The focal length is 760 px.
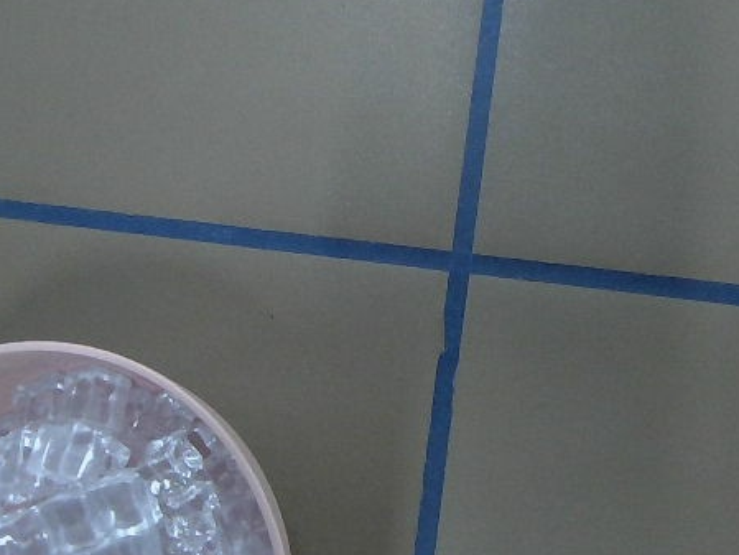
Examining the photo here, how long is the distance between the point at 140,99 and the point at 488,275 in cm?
20.4

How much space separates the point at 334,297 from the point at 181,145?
11.4cm

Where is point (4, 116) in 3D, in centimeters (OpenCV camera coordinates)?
(-19.7, -8.7, 41.0)

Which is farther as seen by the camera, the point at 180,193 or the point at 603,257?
the point at 180,193

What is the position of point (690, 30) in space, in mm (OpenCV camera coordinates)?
(160, -123, 372)

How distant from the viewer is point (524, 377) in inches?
14.43

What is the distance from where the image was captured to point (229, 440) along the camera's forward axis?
283mm

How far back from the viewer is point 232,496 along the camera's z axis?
32.4cm

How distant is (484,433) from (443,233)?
0.326ft

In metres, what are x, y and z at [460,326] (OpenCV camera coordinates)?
(0.044, 0.024, 0.372)

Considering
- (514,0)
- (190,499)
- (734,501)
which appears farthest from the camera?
(514,0)

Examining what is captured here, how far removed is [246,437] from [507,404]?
5.08 inches

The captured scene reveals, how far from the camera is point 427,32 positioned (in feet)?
1.271

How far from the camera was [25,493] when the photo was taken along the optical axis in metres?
0.325

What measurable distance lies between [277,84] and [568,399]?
0.216 m

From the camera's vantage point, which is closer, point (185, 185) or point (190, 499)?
point (190, 499)

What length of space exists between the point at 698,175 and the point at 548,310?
0.322ft

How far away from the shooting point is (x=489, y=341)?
1.213ft

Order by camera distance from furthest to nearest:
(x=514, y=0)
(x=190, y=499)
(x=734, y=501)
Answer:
(x=514, y=0), (x=734, y=501), (x=190, y=499)

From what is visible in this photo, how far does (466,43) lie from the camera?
15.14 inches

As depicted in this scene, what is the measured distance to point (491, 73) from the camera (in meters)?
0.382

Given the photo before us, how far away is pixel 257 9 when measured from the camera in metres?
0.399

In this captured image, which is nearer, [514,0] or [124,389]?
[124,389]
